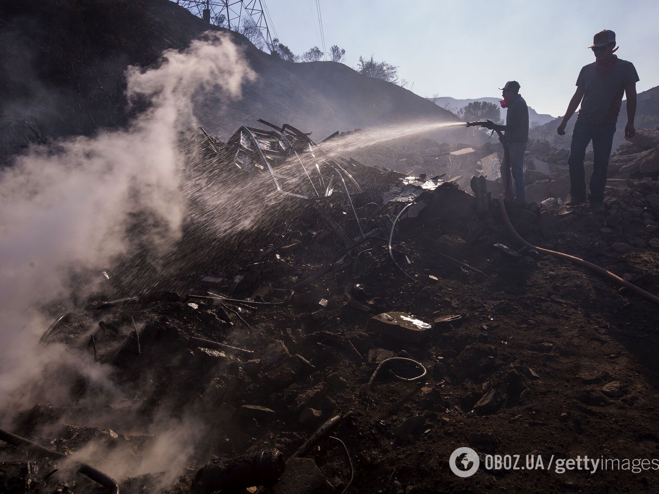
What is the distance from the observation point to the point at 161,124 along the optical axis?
315 inches

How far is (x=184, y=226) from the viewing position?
4835 millimetres

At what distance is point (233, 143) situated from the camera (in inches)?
241

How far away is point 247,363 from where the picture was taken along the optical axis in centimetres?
282

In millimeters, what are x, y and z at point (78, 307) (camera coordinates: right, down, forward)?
(-2924, 699, 3559)

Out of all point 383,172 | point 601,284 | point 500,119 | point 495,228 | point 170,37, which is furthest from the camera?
point 500,119

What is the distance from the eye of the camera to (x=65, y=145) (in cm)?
703

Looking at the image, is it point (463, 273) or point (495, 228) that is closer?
point (463, 273)

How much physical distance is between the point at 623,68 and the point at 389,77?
35.4 meters

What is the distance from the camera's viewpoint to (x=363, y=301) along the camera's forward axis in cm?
403

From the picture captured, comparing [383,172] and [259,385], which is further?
[383,172]

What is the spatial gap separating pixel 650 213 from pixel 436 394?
5.40m

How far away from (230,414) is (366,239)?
3.33m

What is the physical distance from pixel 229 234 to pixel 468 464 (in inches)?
156

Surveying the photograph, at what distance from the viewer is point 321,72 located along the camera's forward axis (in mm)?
32836

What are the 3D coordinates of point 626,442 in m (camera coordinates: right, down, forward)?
(1.80, 1.19, 2.02)

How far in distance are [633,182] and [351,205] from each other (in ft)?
18.1

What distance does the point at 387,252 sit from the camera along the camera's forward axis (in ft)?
16.1

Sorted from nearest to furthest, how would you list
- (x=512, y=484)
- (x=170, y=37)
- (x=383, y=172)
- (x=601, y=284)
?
(x=512, y=484) < (x=601, y=284) < (x=383, y=172) < (x=170, y=37)

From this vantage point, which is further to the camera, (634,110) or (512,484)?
(634,110)

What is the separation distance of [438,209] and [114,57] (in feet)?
49.0

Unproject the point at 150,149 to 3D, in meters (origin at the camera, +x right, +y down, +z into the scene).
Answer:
(-3.47, -1.89, 5.98)

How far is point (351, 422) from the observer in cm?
238
